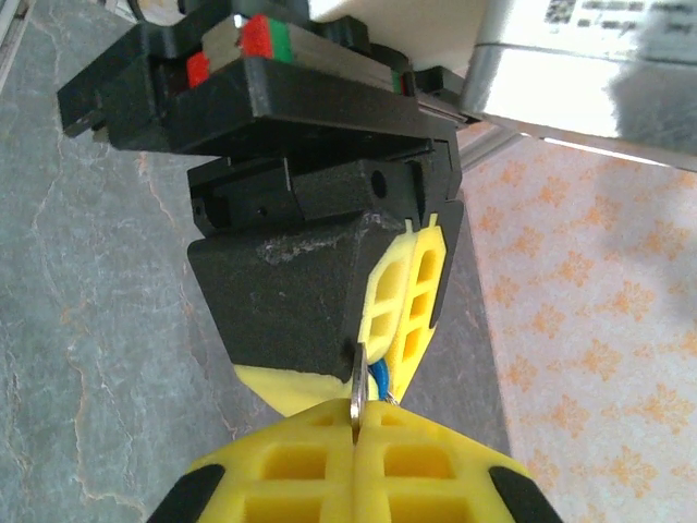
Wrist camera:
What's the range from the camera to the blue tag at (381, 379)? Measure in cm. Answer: About 11.1 cm from the camera.
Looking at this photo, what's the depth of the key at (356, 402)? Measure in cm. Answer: Roughly 7.9 cm from the viewpoint.
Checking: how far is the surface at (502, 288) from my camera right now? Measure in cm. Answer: The surface at (502, 288) sits about 75.0 cm away.
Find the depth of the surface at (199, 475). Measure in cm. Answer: About 6.2 cm.
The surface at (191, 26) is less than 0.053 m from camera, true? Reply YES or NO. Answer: NO.
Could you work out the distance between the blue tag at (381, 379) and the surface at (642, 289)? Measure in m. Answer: My estimate is 0.619 m.
